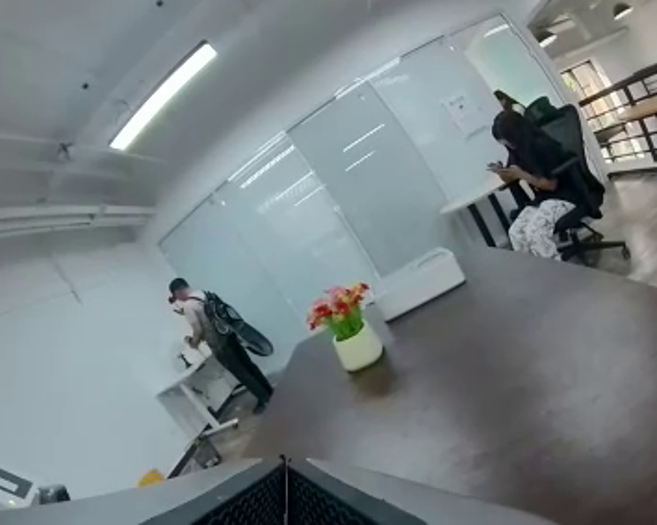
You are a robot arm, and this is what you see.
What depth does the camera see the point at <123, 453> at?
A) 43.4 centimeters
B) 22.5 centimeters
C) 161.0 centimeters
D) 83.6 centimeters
C) 161.0 centimeters
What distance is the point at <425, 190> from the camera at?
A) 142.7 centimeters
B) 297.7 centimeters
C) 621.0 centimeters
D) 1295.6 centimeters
B) 297.7 centimeters
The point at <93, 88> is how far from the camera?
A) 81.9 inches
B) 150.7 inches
A) 81.9 inches
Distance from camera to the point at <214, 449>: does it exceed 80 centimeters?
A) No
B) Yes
B) Yes
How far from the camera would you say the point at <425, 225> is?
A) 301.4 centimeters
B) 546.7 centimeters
A) 301.4 centimeters
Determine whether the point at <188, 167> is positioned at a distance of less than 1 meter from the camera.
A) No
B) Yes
A) No
